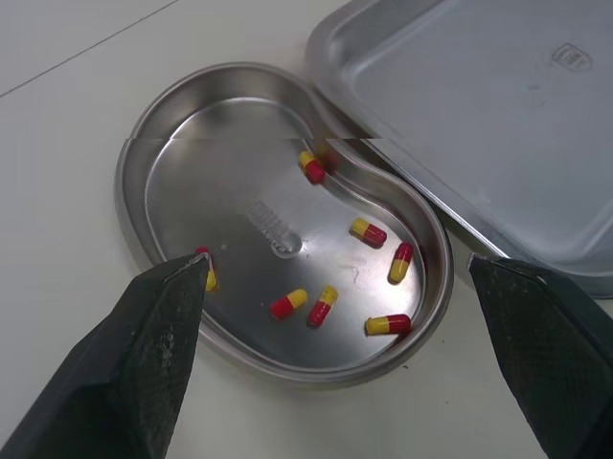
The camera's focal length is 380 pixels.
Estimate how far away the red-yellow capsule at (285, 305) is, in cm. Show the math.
Physical size ≈ 1.9 cm
Opposite edges: (271, 314), (306, 293)
Size in the image = √((306 - 271)² + (314 - 293)²) = 41 px
Distance from the camera = focal length × physical size / size in the image = 380 × 1.9 / 41 = 17.6 cm
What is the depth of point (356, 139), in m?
0.193
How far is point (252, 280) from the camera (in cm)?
18.1
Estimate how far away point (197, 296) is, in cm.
9.0
